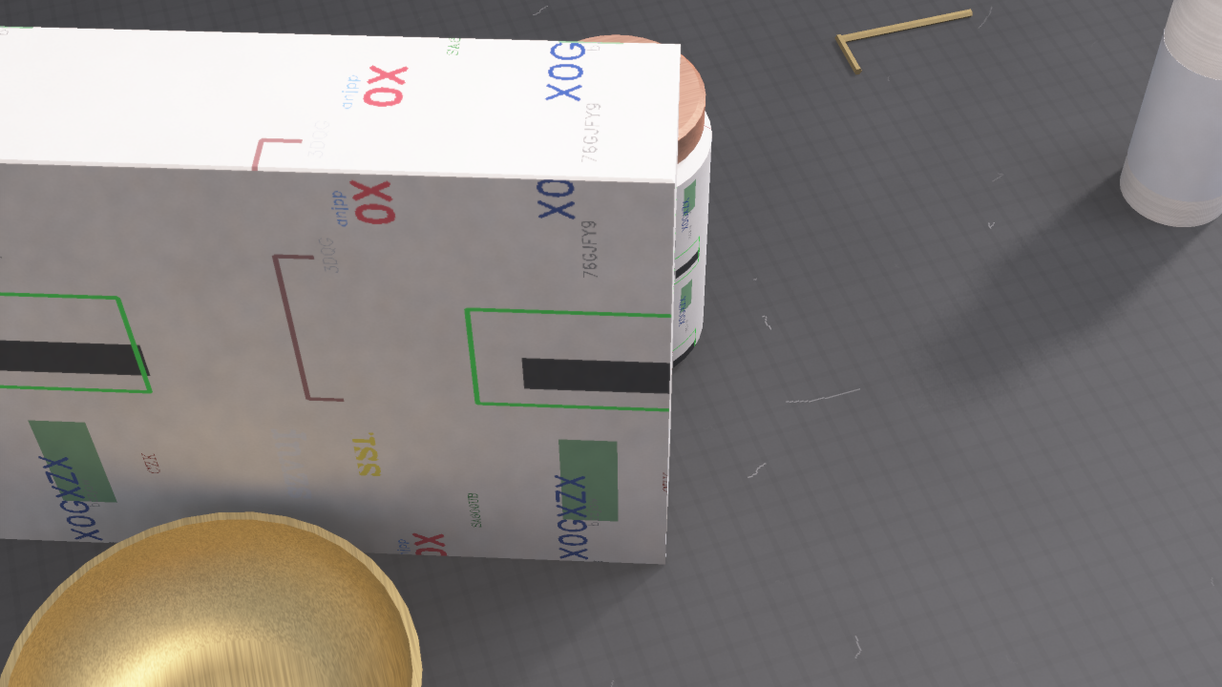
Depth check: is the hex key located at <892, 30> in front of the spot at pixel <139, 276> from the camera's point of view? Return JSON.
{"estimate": false}

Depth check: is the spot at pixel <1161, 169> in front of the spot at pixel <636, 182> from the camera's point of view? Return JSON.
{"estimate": false}

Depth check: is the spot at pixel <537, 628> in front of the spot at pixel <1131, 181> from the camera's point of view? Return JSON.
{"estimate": true}

